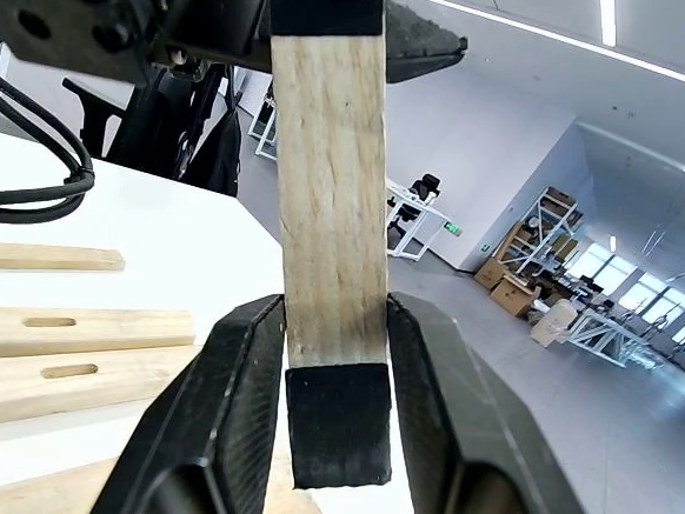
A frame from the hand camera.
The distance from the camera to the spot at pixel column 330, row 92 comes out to 98 millimetres.
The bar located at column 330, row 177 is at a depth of 98 millimetres.
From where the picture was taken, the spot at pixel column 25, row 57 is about 86 millimetres away.
